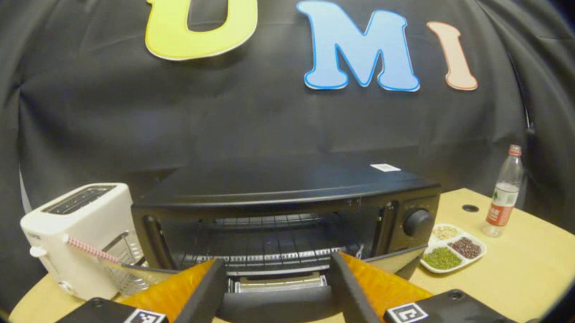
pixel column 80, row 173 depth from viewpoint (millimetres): 444
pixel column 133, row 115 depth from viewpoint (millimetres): 453
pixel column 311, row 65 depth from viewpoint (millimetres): 517
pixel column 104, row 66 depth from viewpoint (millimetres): 407
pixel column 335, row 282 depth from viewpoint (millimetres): 123
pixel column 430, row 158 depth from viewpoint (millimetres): 607
